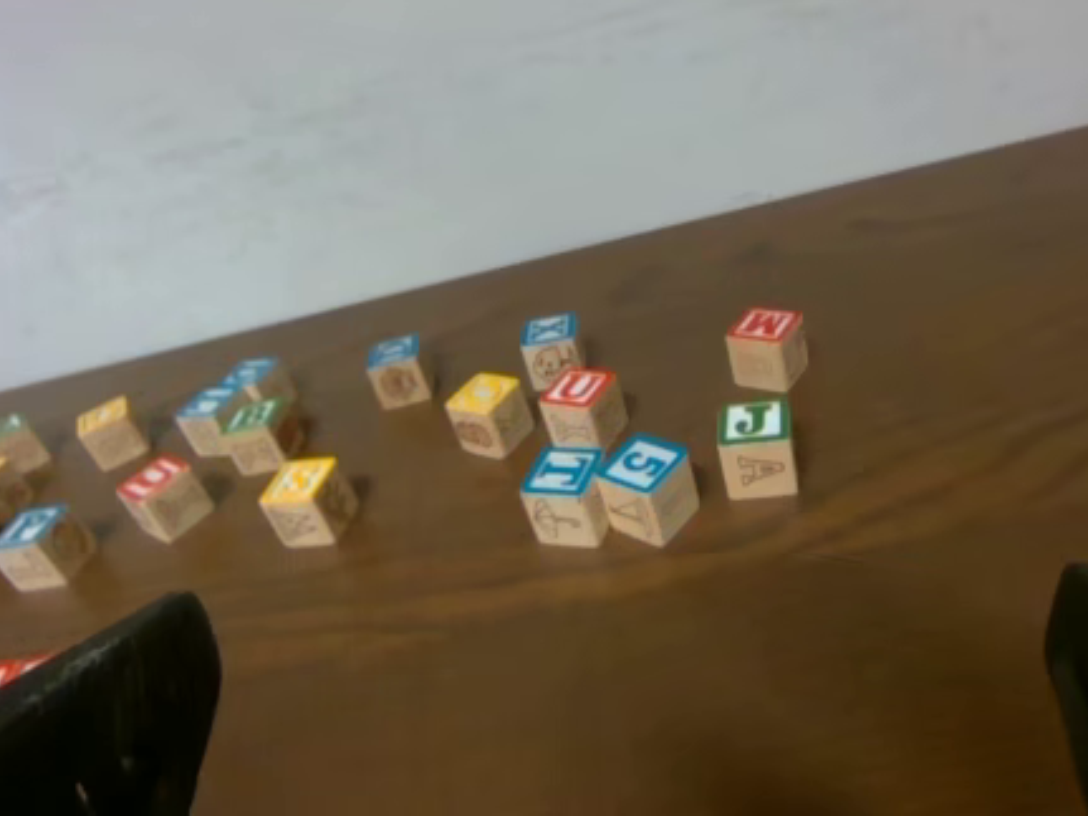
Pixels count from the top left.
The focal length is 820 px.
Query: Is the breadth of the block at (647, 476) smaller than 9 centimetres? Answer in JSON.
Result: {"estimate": true}
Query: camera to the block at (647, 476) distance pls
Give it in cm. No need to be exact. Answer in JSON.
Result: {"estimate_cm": 34}
